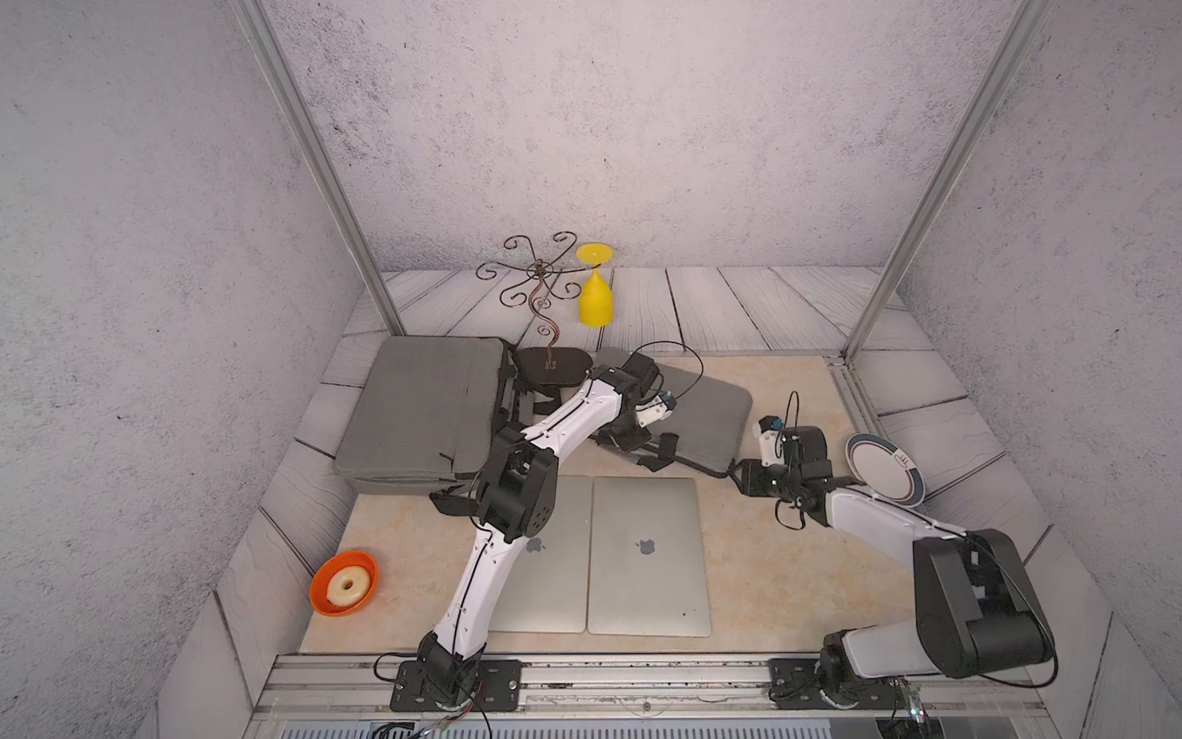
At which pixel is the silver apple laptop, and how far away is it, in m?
(544, 587), 1.131 m
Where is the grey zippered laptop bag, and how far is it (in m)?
(428, 412), 1.014 m
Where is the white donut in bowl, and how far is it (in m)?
(346, 587), 0.817 m
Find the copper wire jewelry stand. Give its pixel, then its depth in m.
(549, 365), 1.188 m
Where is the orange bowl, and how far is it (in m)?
(319, 581), 0.817 m
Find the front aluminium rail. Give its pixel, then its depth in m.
(713, 685), 0.758 m
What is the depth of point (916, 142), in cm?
87.2
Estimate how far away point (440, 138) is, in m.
0.871
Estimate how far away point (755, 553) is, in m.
0.890
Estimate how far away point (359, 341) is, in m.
1.043
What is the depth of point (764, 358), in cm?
123.8
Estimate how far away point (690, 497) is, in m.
0.957
